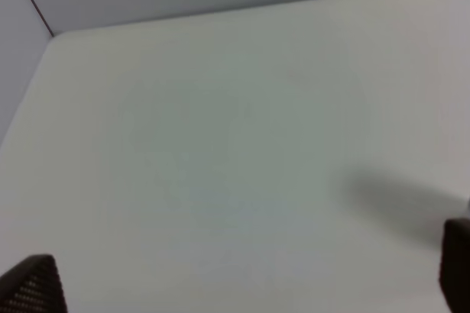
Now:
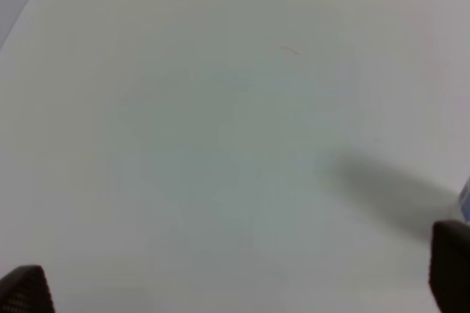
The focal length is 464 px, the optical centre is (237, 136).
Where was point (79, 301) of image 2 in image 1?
out of view
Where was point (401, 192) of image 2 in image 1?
[410, 204]
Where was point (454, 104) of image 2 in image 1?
[455, 114]
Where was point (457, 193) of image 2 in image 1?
[466, 200]
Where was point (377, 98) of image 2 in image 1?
[379, 114]
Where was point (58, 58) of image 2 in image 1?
[75, 104]
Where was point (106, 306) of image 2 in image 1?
out of view
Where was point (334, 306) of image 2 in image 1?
out of view
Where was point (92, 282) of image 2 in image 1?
out of view
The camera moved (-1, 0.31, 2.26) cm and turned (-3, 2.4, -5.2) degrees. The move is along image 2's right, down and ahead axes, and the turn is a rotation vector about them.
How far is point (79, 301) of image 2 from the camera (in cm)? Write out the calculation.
Match in image 1: out of view, so can't triangulate
Estimated depth: about 36.7 cm
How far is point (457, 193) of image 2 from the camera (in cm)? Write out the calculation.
Match in image 1: (466, 200)
Lens distortion: small
Corrected for the turn = (466, 200) rotated by (3, -2.4, 5.2) degrees = (435, 193)
Disparity in x = 435 - 457 = -22 px
Pixels from centre = 435 - 237 = 198 px
Depth = (focal length * move right - pixels from centre * move ahead) / disparity = (464 * (-1) - 198 * 2.26) / (-22) = (-464 - 447.48) / (-22) = -911.48 / (-22) = 41.4 cm
